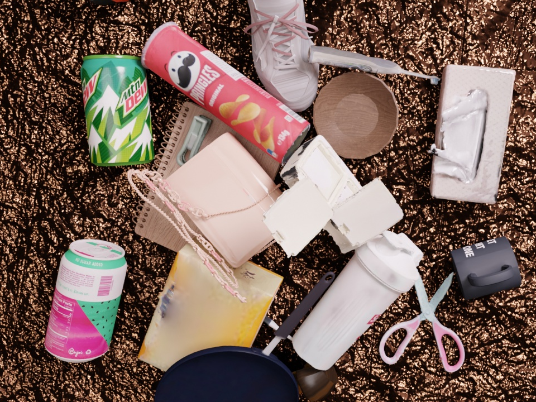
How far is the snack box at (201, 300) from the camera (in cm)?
73.7
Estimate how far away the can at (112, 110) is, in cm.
70.6
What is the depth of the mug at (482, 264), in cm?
69.2
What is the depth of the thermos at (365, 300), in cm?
72.7
